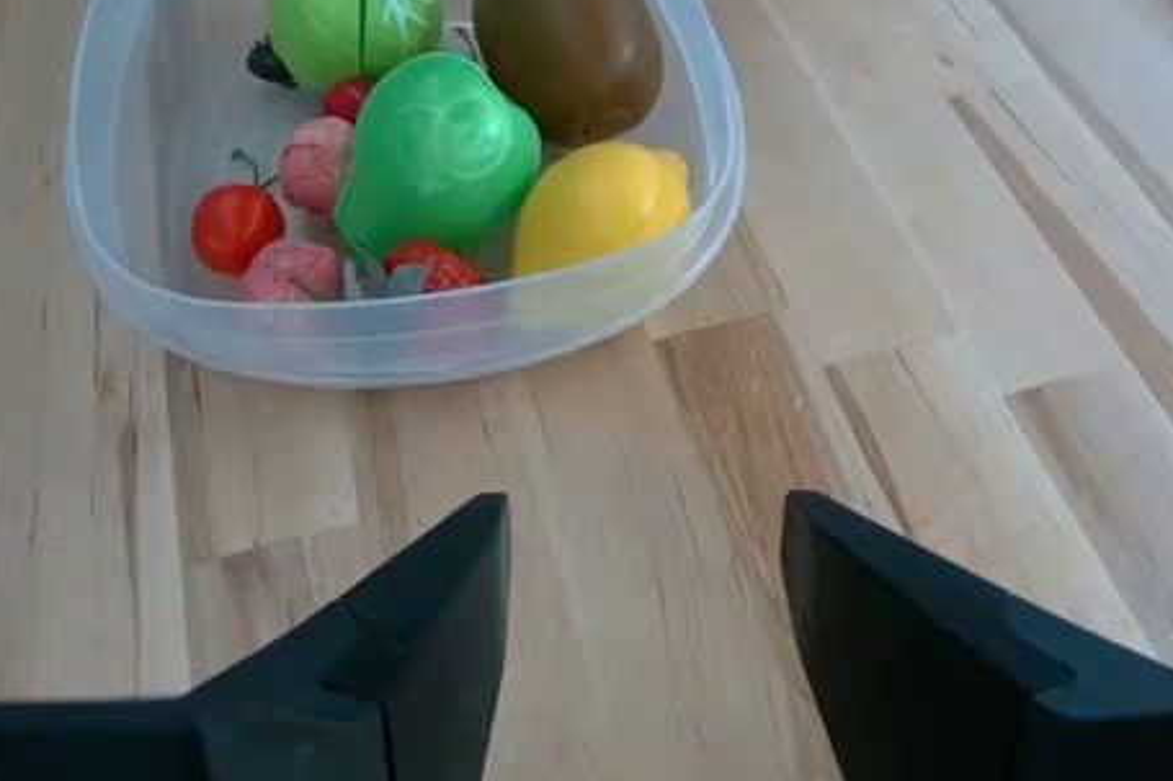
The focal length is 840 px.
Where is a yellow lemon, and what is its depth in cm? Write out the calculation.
Location: (601, 202)
Opposite edges: (518, 223), (687, 175)
Apparent size = √((687 − 518)² + (223 − 175)²) = 176 px
Actual size ≈ 4.5 cm
Distance = focal length × actual size / apparent size = 840 × 4.5 / 176 = 21.5 cm
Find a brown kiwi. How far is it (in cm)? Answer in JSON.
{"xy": [568, 32], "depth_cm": 22.7}
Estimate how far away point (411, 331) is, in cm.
19.8
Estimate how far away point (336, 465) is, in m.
0.216
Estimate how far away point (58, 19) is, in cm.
29.2
